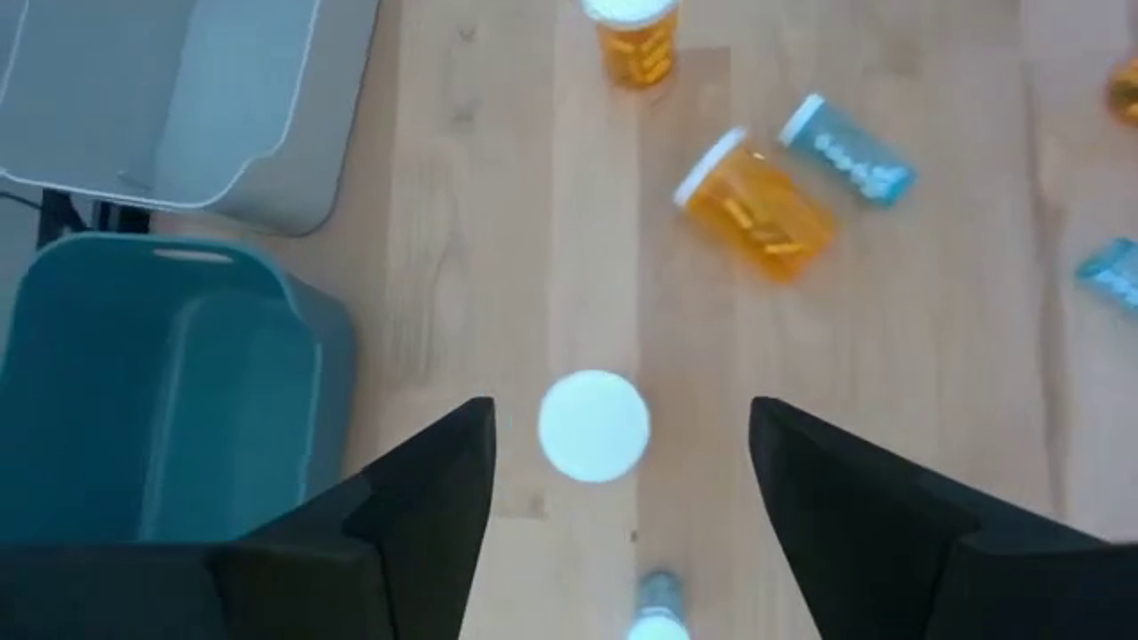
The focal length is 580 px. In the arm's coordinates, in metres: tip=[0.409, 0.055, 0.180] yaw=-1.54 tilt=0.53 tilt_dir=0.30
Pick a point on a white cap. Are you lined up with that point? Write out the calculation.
White cap: at (594, 427)
Spot straight below the gripper: (647, 422)
Gap right in the picture ≈ -0.021 m
Gap up in the picture ≈ -0.001 m
Picture right, in the arm's axes = (cos(yaw), sin(yaw)) = (cos(-1.54), sin(-1.54)) = (0.031, -1.000)
Picture up, in the arm's axes = (-sin(yaw), cos(yaw)) = (1.000, 0.031)
Move = gap right × picture right + gap up × picture up = -0.021 × (0.031, -1.000) + (-0.001) × (1.000, 0.031) = (-0.002, 0.021) m
Goal = tip + move = (0.409, 0.055) + (-0.002, 0.021) = (0.407, 0.076) m
Length of the move = √((-0.002)² + 0.021²) = 0.021 m
Lined up (within 0.02 m)? 0.021 ≥ 0.02, so no
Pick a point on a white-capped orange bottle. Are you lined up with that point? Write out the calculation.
White-capped orange bottle: at (633, 34)
Spot straight below the gripper: (647, 422)
Gap right in the picture ≈ -0.003 m
Gap up in the picture ≈ 0.171 m
Picture right, in the arm's axes = (cos(yaw), sin(yaw)) = (cos(-1.54), sin(-1.54)) = (0.031, -1.000)
Picture up, in the arm's axes = (-sin(yaw), cos(yaw)) = (1.000, 0.031)
Move = gap right × picture right + gap up × picture up = -0.003 × (0.031, -1.000) + 0.171 × (1.000, 0.031) = (0.171, 0.008) m
Goal = tip + move = (0.409, 0.055) + (0.171, 0.008) = (0.580, 0.063) m
Length of the move = √(0.171² + 0.008²) = 0.171 m
Lined up (within 0.02 m)? 0.171 ≥ 0.02, so no
